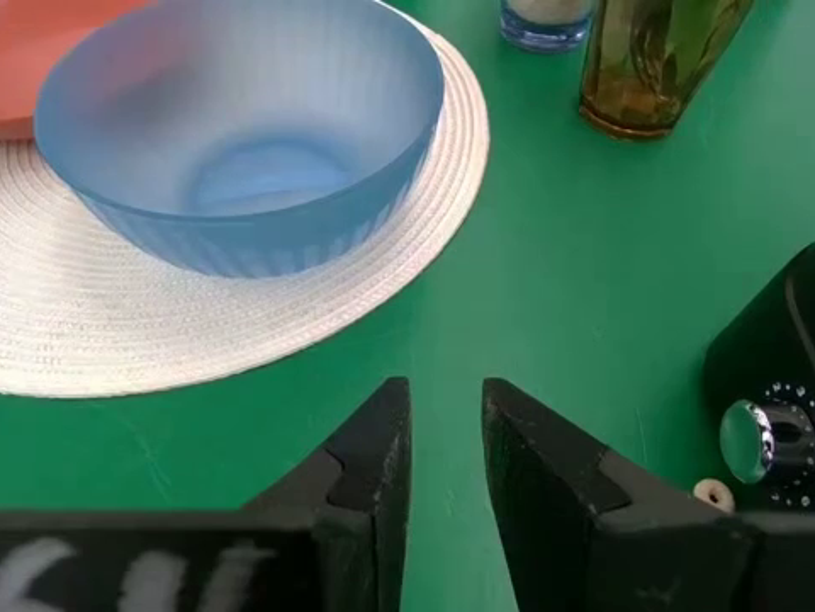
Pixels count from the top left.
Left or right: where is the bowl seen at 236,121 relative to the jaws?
left
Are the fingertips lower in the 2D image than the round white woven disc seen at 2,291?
yes
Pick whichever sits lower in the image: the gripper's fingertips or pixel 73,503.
pixel 73,503
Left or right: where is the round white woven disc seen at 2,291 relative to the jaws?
left
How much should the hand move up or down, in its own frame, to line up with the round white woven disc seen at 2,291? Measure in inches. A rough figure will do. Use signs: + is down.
1
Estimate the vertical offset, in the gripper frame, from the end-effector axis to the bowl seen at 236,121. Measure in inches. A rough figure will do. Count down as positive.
-2
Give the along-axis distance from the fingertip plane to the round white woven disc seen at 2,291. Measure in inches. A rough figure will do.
6
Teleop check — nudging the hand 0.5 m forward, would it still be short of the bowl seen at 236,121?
no
